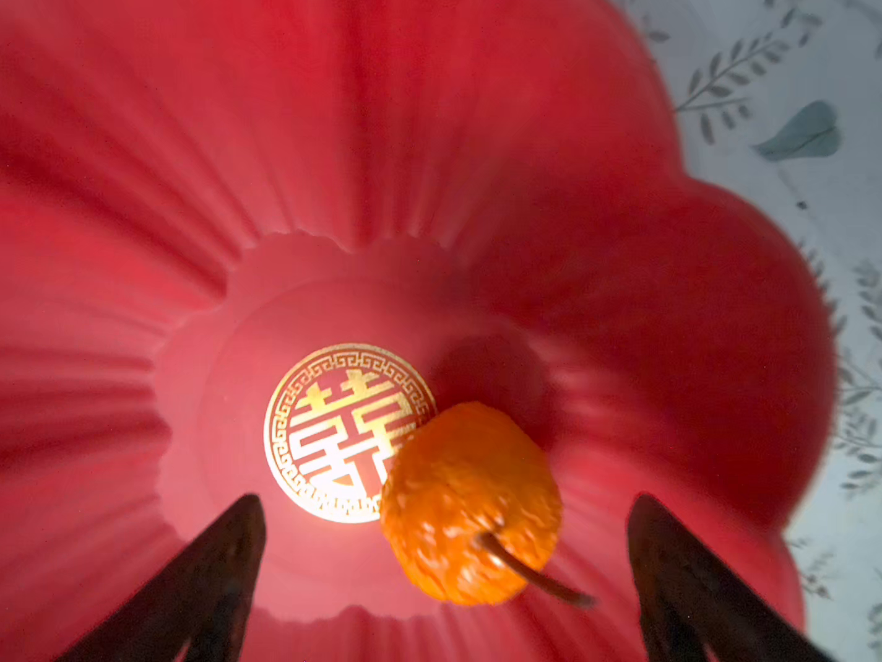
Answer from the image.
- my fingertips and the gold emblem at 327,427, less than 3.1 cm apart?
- no
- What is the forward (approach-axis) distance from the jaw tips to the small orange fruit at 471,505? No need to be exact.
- 0.01 m
